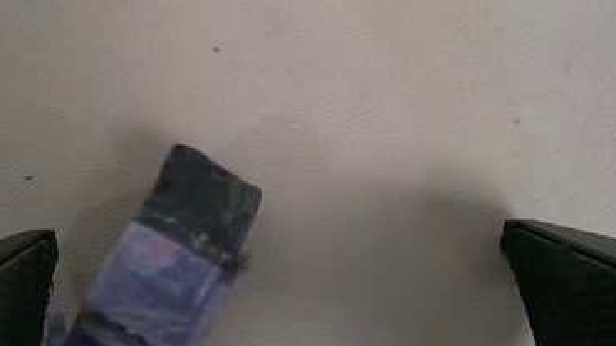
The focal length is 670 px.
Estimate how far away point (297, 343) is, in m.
0.10
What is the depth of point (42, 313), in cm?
8.8
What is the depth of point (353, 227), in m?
0.10
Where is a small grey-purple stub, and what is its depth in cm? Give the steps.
Pixel: (151, 294)
Edges: (100, 266), (207, 333)
Span in the image = √((207 − 100)² + (333 − 266)²) = 126 px
Real span ≈ 1.7 cm
Depth = focal length × real span / span in the image = 670 × 1.7 / 126 = 9.0 cm
